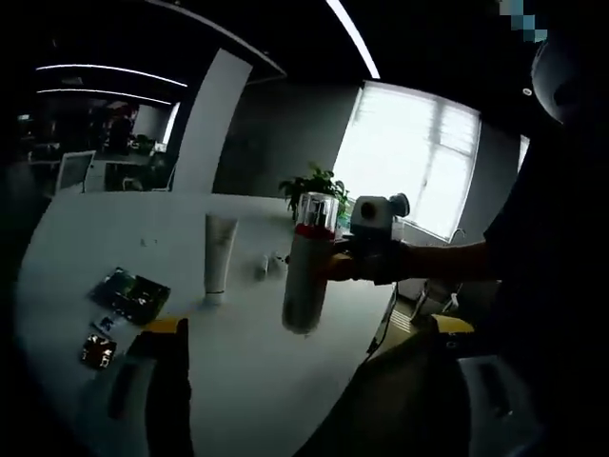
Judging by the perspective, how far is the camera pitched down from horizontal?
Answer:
Approximately 15 deg.
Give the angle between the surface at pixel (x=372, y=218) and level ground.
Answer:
Approximately 90 deg.
